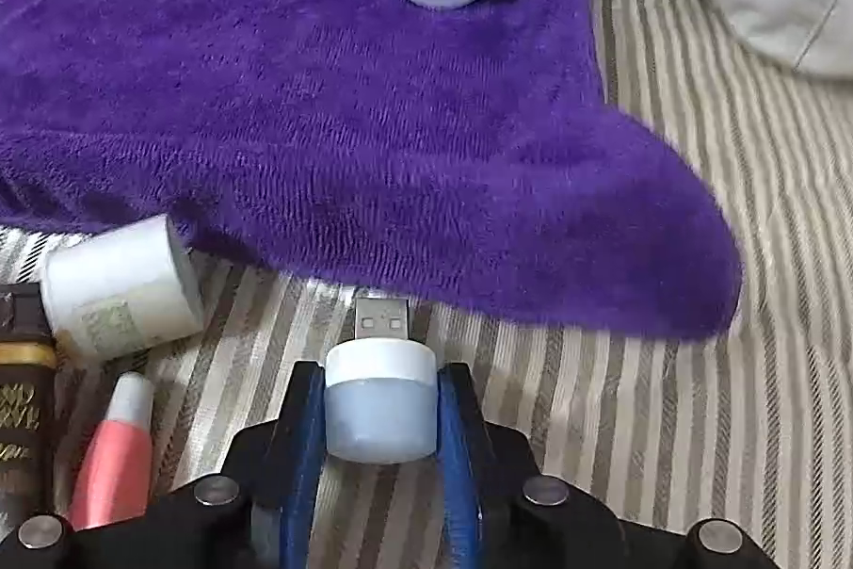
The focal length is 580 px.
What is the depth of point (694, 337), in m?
0.129
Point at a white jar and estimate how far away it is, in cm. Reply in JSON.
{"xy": [120, 289], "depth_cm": 11.4}
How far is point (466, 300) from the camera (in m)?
0.132
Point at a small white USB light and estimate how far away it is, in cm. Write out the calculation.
Location: (379, 402)
Edges: (325, 381), (437, 381)
Size in pixels = 437 - 325 = 112 px
Actual size: about 2.2 cm
Distance = focal length * actual size / size in pixels = 580 * 2.2 / 112 = 11.4 cm
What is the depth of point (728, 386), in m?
0.125
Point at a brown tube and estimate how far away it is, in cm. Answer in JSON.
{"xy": [8, 421], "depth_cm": 9.6}
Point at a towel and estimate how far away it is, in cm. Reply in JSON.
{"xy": [219, 82], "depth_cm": 17.6}
